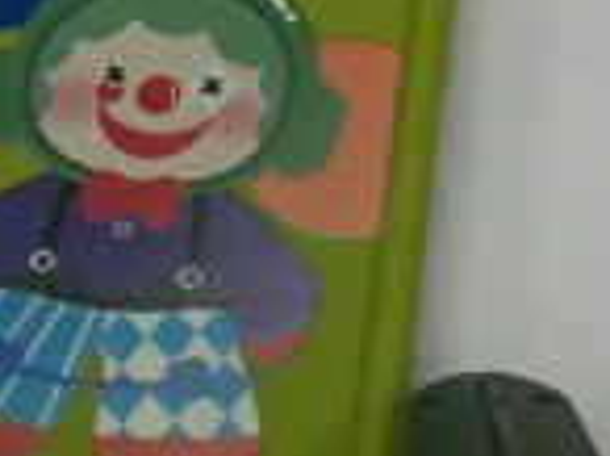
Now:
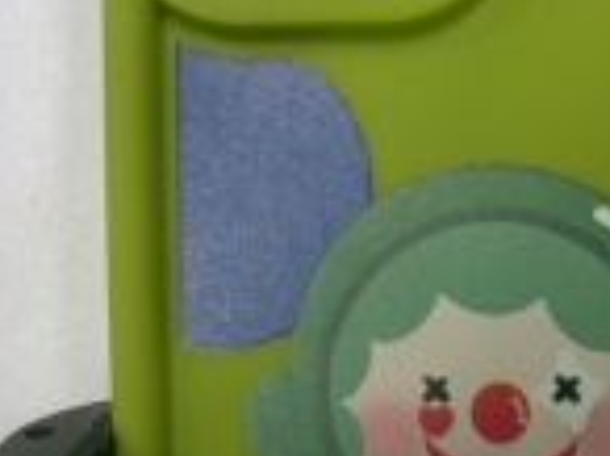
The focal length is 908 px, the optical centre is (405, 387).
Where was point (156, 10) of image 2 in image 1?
out of view
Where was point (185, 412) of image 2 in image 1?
out of view
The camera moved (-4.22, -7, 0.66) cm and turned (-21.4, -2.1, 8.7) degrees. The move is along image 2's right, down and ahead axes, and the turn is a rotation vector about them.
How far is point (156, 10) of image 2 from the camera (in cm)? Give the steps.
In image 1: out of view, so can't triangulate
Depth by eye ≈ 8.2 cm
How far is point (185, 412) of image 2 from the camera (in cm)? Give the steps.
In image 1: out of view, so can't triangulate
Depth by eye ≈ 8.3 cm
